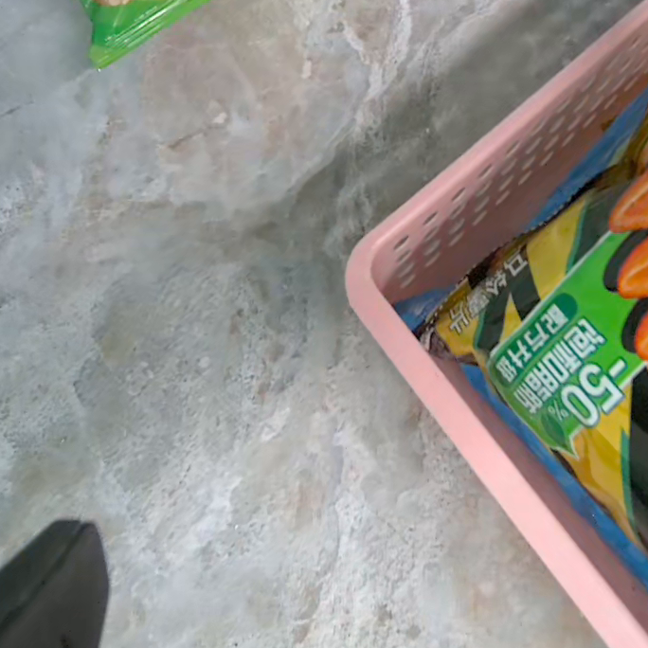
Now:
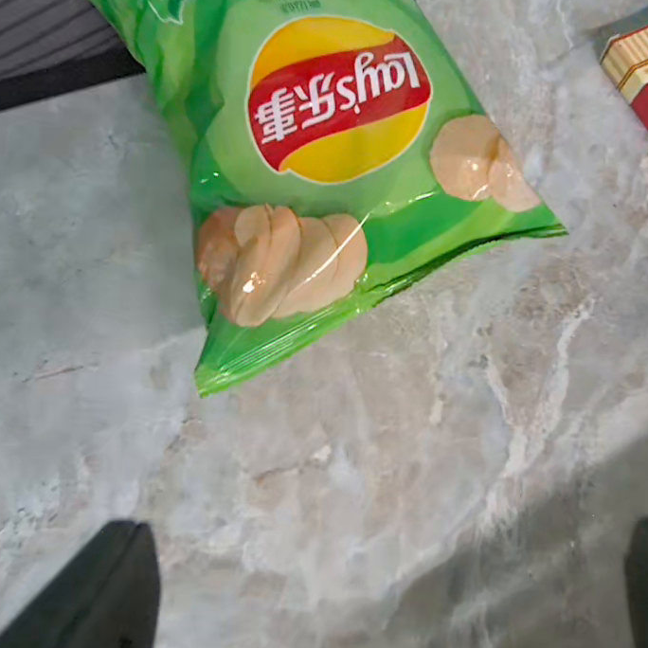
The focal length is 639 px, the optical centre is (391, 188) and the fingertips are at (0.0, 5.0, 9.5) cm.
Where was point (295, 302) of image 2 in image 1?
out of view
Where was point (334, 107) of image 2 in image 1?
out of view
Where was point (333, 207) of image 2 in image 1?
out of view
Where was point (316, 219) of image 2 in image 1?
out of view
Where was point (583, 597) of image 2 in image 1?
[439, 161]
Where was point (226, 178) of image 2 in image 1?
out of view
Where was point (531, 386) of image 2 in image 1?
[382, 33]
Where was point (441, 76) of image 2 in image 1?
out of view
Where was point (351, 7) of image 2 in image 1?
out of view
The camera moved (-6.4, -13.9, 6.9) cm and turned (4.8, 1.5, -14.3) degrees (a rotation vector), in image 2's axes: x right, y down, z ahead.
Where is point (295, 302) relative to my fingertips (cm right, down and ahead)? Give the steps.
Match in image 1: out of view, so can't triangulate
Depth ≈ 25.3 cm
Right of the camera ≈ -3.8 cm
Down from the camera ≈ 4.2 cm
From the fingertips = (right, down, depth) - fingertips = (-3.8, 4.2, 25.3) - (0.0, 5.0, 9.5) = (-3.8, -0.8, 15.8) cm
Between the fingers? no
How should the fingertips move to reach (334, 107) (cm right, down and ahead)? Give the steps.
Match in image 1: out of view, so can't triangulate
Depth ≈ 27.1 cm
Right of the camera ≈ -2.4 cm
Down from the camera ≈ -3.2 cm
From the fingertips = (right, down, depth) - fingertips = (-2.4, -3.2, 27.1) - (0.0, 5.0, 9.5) = (-2.4, -8.2, 17.6) cm
Between the fingers? no
